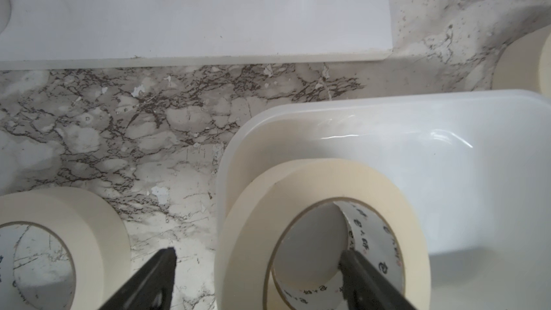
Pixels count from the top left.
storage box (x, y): column 449, row 174
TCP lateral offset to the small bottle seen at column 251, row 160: No small bottle in view.
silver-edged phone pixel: No silver-edged phone in view.
